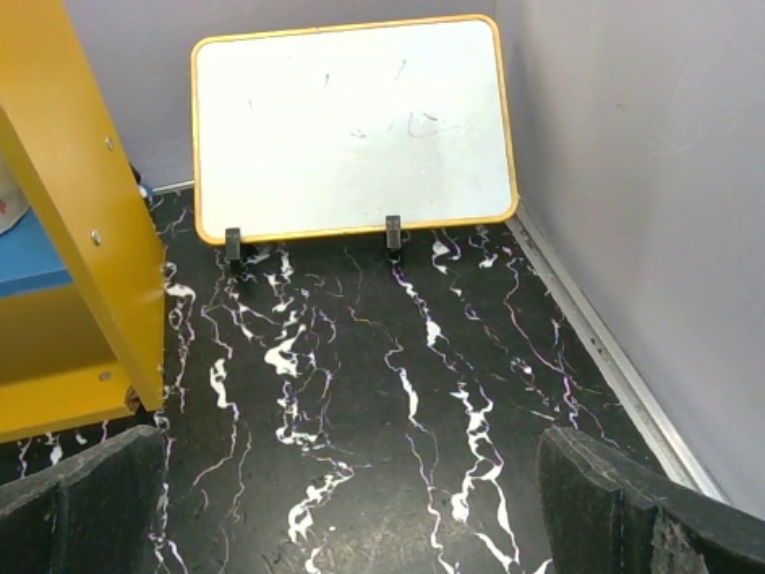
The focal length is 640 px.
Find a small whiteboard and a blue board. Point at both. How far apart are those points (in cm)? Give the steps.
Small whiteboard: pixel (334, 128), depth ≈ 60.0 cm
Blue board: pixel (17, 263), depth ≈ 39.3 cm
Gap across the image ≈ 24.2 cm
Depth gap = 60.0 − 39.3 = 20.7 cm
Straight-line distance = √(gap across the image² + depth gap²) = √(24.2² + 20.7²) = 31.8 cm
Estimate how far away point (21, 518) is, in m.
0.089
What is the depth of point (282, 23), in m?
0.647
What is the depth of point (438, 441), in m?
0.455
